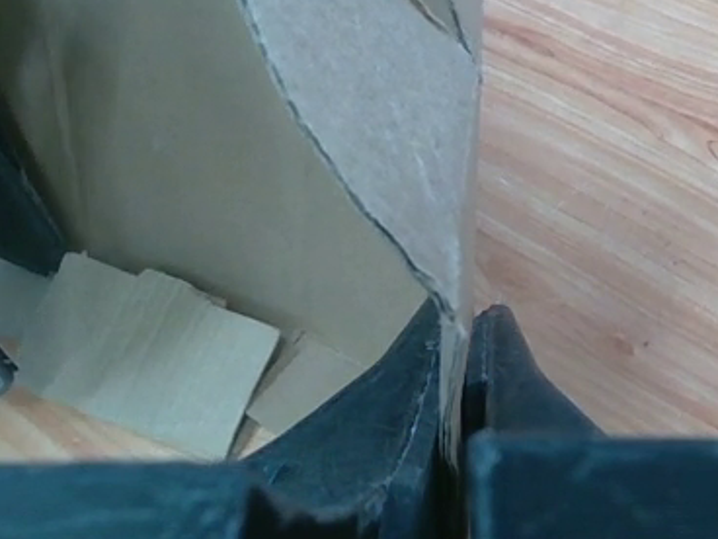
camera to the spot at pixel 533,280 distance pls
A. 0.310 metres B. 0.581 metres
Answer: A
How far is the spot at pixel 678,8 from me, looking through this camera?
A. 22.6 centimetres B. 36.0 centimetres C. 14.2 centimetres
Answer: B
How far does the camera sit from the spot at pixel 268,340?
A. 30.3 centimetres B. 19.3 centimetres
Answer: A
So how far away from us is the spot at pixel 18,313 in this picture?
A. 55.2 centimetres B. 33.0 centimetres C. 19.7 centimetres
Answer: B
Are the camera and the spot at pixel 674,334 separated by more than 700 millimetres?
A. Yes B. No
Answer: B
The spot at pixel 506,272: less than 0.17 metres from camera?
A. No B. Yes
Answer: A
